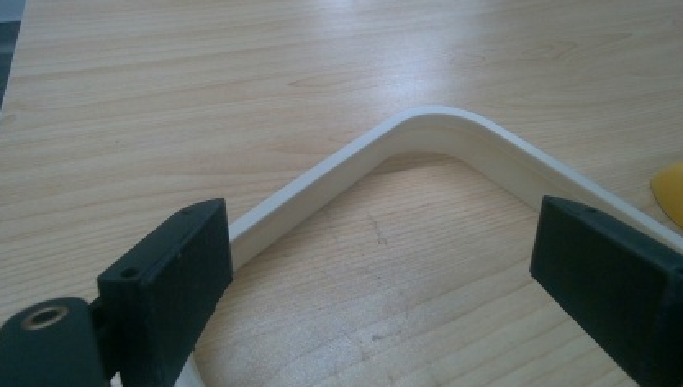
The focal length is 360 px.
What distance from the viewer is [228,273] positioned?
90mm

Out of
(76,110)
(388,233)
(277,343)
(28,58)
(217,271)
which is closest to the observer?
(217,271)

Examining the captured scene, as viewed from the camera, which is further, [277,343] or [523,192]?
[523,192]

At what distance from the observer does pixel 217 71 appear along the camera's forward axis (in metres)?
0.236

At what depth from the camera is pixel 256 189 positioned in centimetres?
18.2

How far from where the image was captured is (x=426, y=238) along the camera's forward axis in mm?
174

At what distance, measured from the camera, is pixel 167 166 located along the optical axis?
18.5 cm

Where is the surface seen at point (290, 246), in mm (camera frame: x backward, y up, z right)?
(-164, -24, -23)

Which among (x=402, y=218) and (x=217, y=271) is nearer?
(x=217, y=271)

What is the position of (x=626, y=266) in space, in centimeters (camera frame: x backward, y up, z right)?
(-6.9, -1.4, 5.6)

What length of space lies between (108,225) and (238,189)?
0.060 m

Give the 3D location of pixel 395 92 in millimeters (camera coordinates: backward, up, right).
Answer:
(-240, 68, 36)

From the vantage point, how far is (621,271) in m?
0.070

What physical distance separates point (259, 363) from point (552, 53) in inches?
12.50

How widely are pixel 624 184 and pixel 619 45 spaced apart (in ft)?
0.592

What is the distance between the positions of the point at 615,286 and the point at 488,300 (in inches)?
3.56

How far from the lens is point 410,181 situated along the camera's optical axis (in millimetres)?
195

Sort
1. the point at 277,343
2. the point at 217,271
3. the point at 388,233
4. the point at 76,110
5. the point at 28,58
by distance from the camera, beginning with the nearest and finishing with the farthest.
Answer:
the point at 217,271, the point at 277,343, the point at 388,233, the point at 76,110, the point at 28,58

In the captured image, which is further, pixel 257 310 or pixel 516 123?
pixel 516 123

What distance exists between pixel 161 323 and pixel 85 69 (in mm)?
232

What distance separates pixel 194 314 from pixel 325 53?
227 millimetres

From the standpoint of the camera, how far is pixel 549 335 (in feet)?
0.493

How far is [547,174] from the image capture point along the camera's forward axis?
171 millimetres
